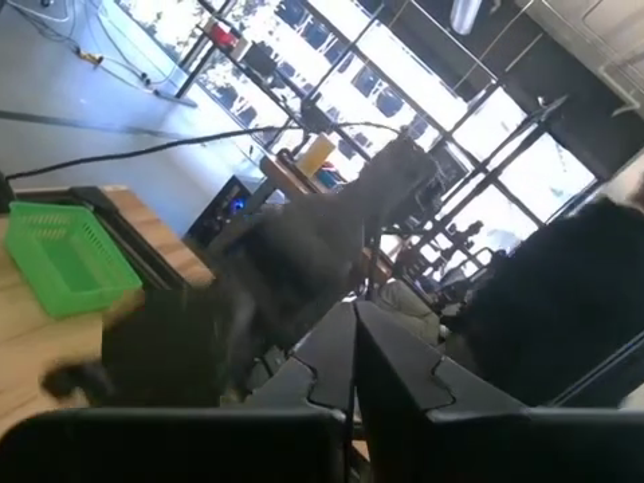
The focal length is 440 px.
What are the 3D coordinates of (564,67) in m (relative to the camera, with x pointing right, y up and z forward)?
(2.153, 1.545, 3.855)

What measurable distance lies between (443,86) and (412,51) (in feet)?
1.403

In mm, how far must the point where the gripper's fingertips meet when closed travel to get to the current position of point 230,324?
138

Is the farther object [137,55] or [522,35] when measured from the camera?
[137,55]

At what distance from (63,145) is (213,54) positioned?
2.202 m

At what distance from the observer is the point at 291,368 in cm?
6.9

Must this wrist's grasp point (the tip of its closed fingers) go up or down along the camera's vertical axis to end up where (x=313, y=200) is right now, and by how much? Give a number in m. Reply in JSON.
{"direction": "up", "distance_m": 0.051}

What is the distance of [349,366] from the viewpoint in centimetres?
7.0

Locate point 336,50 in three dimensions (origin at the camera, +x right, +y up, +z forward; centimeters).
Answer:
(13.1, 178.4, 406.1)

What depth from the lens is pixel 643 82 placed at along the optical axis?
140.24 inches

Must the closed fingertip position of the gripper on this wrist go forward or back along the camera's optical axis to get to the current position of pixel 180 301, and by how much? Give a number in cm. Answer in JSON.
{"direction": "forward", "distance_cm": 11.7}

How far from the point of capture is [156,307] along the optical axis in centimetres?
22.6

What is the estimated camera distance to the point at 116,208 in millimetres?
746

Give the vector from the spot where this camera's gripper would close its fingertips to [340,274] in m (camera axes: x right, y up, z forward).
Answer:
(0.003, -0.003, 0.194)

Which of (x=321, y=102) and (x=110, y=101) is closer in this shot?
(x=110, y=101)

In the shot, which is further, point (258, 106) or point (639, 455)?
point (258, 106)

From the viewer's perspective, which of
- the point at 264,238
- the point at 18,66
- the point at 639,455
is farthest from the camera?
the point at 18,66

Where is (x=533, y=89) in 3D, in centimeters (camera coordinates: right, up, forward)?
(190.9, 137.6, 392.3)

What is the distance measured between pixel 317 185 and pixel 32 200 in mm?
1669

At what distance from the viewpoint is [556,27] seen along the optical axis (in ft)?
12.128

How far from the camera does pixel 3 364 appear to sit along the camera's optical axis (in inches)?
16.87

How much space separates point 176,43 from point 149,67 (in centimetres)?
36.7

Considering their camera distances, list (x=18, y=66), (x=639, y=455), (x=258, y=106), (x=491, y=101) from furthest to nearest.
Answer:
(x=258, y=106) → (x=491, y=101) → (x=18, y=66) → (x=639, y=455)

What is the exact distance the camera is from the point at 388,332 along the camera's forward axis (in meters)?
0.085

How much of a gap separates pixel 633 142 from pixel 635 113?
0.255 metres

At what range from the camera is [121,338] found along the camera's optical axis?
0.733 ft

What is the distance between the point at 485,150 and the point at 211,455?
4323 millimetres
